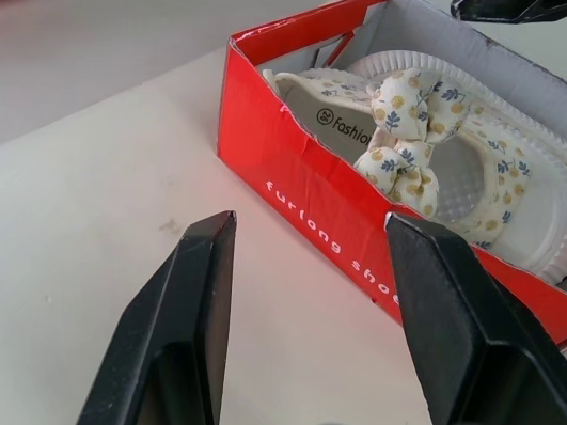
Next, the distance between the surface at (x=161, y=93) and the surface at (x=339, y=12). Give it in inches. 4.9
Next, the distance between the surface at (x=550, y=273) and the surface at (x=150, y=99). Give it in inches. 9.8
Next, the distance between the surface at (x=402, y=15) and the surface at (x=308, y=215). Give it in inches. 6.4
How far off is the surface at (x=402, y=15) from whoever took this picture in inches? 10.9
